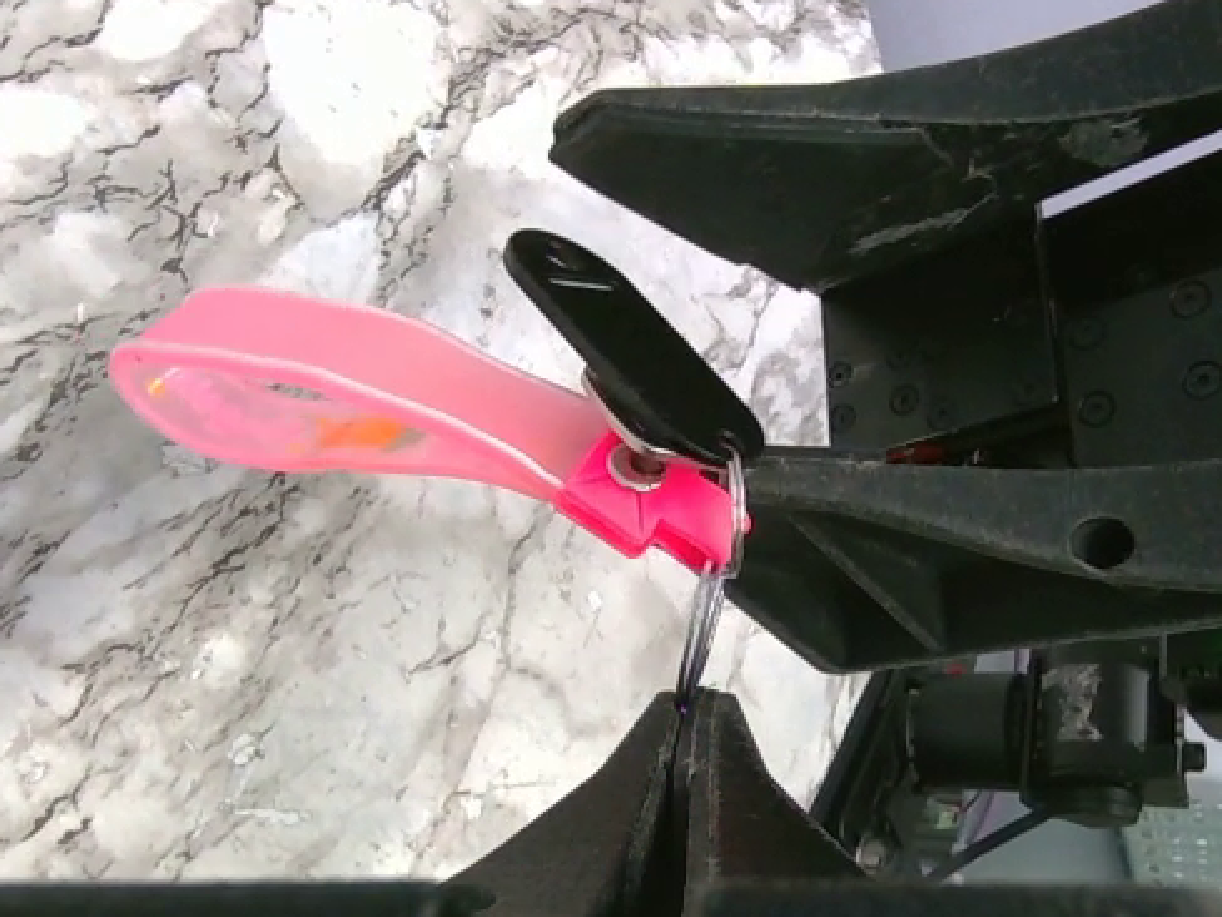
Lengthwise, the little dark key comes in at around 4.3 centimeters.
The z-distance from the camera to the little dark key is 13.6 centimeters.
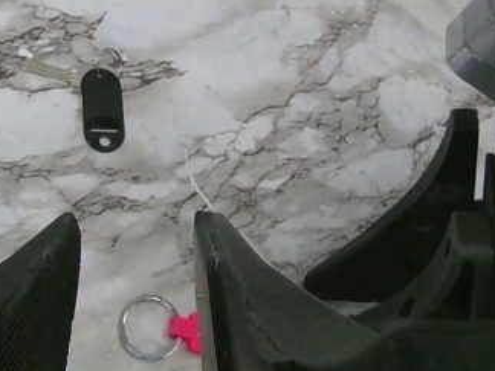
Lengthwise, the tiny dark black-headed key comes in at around 4.8 centimeters.
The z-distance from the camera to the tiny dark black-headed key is 31.6 centimeters.
